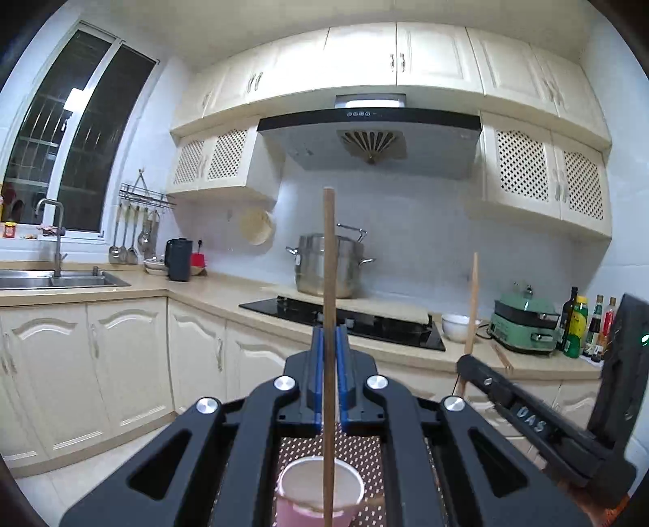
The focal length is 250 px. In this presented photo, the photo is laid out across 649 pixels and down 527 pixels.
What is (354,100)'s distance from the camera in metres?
0.90

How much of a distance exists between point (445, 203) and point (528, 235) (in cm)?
48.8

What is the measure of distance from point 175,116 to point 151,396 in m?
1.75

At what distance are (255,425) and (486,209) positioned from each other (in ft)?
3.68

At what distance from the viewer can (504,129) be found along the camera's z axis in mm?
724

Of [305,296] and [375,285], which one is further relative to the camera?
[375,285]

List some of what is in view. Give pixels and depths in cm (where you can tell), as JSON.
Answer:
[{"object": "pink cup", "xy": [316, 493]}, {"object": "sink", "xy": [61, 280]}, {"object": "brown wooden chopstick", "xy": [329, 260], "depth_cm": 13.1}, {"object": "kitchen counter", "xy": [211, 292]}, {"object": "white bowl", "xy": [458, 326], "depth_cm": 76.0}, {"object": "green appliance", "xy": [523, 324], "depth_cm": 64.5}]

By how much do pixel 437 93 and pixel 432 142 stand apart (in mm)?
235

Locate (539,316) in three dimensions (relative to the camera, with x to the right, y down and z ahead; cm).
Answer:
(71.0, 15.2, 59.8)

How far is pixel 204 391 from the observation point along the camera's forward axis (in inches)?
36.59

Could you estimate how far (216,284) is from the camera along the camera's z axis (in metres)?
1.31

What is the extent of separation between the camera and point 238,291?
48.22 inches

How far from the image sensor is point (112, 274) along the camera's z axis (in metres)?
0.99

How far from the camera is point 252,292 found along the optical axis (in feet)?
4.06

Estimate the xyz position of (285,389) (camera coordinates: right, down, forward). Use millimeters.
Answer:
(-14, 39, 76)

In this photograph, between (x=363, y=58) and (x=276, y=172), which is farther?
(x=276, y=172)

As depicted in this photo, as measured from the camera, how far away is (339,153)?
113.6 cm

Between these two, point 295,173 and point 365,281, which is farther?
point 295,173
